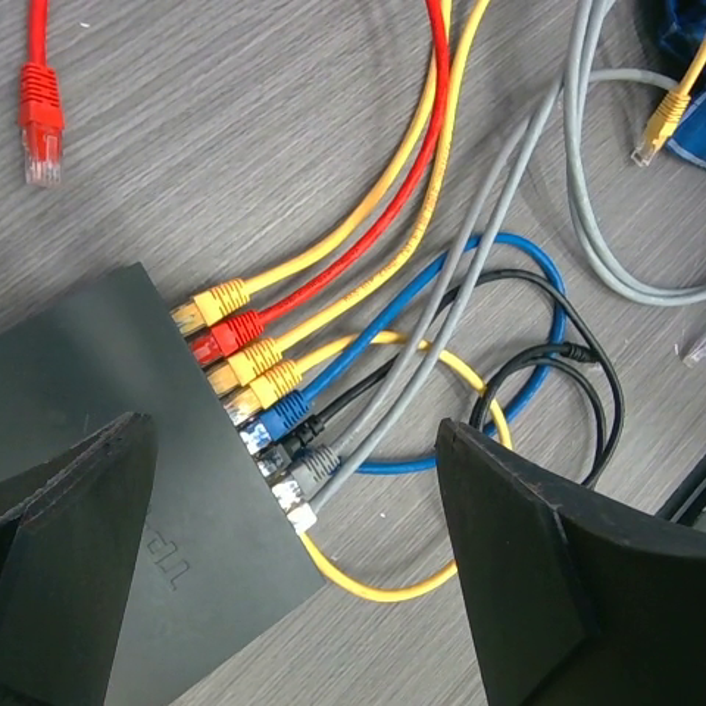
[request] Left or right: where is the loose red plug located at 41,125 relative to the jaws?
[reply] left
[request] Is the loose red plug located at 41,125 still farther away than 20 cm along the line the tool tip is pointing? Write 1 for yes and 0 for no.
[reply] 0
